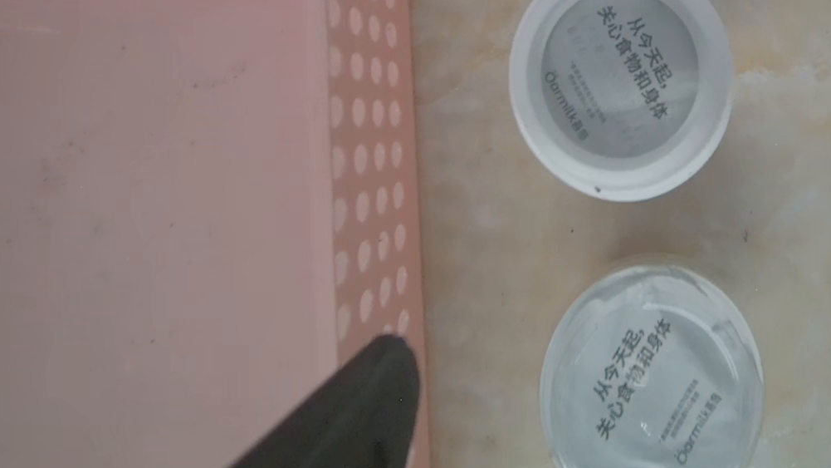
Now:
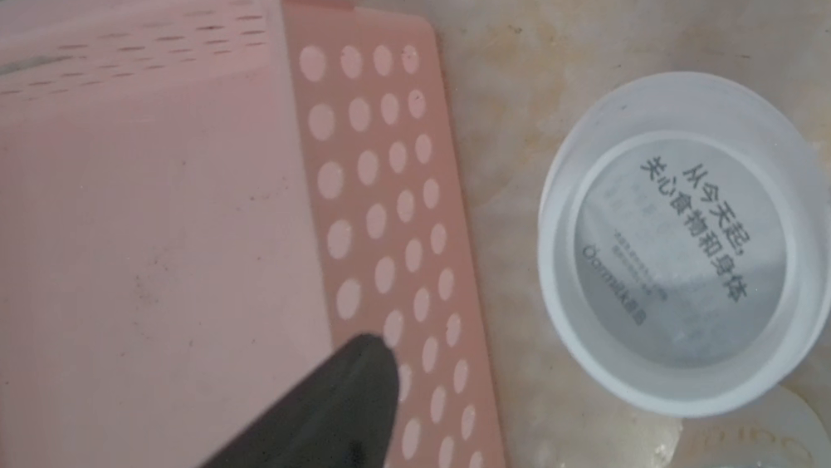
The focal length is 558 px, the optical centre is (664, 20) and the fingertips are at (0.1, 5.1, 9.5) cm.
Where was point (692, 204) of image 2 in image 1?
[632, 48]
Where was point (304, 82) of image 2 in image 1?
out of view
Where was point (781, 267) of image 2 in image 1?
[692, 99]
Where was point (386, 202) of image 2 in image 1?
[367, 59]
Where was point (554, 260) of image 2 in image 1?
[527, 76]
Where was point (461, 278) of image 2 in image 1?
[407, 158]
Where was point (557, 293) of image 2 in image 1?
[529, 104]
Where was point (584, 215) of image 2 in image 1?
[551, 44]
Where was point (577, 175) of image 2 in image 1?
[547, 13]
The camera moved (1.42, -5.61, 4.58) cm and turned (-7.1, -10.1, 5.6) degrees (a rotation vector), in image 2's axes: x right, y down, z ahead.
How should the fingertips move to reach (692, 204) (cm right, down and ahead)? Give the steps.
Match in image 1: (632, 48)
Lens distortion: small
With the camera's turn undone = (632, 48) rotated by (7.1, 10.1, -5.6) degrees = (730, -23)
Disparity in y = -23 − 204 = -227 px
Pixels from centre = -23 − 20 = -43 px
Depth = (focal length × move down − pixels from centre × move ahead) / disparity = (558 × (-5.61) − (-43) × 4.58) / (-227) = (-3130.38 − (-196.94)) / (-227) = -2933.44 / (-227) = 12.9 cm
Right of the camera ≈ 0.7 cm
Down from the camera ≈ 3.9 cm
From the fingertips = (right, down, depth) − fingertips = (0.7, 3.9, 12.9) − (0.1, 5.1, 9.5) = (0.6, -1.2, 3.4) cm
Between the fingers? no
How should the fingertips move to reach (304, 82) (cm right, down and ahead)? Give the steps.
Match in image 1: out of view, so can't triangulate
Estimated depth ≈ 13.9 cm
Right of the camera = (x − centre x) × depth / focal length = (304 − 664) × 13.9 / 558 = -9.0 cm
Down from the camera = (y − centre y) × depth / focal length = (82 − 20) × 13.9 / 558 = 1.5 cm
From the fingertips = (right, down, depth) − fingertips = (-9.0, 1.5, 13.9) − (0.1, 5.1, 9.5) = (-9.1, -3.6, 4.4) cm
Between the fingers? no
